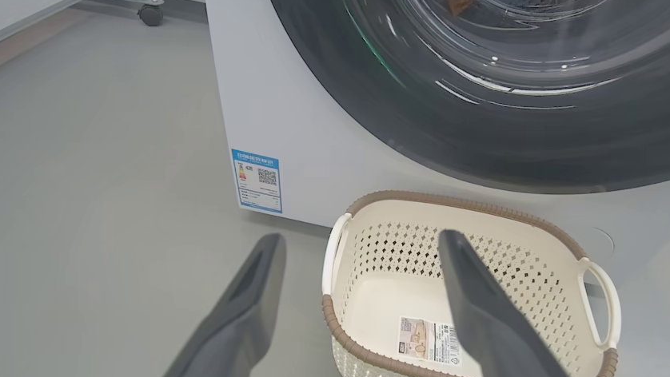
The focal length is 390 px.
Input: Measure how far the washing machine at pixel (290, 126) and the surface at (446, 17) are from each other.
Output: Approx. 19.8 centimeters.
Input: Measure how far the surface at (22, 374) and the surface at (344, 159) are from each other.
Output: Approx. 41.3 centimeters.
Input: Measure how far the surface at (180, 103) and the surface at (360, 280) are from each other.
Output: Approx. 47.3 centimeters.
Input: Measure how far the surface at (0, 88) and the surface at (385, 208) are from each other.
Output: Approx. 71.6 centimeters.
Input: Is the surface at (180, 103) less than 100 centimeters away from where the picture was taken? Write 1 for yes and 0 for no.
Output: 1
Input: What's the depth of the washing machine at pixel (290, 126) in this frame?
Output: Approx. 44.0 centimeters.
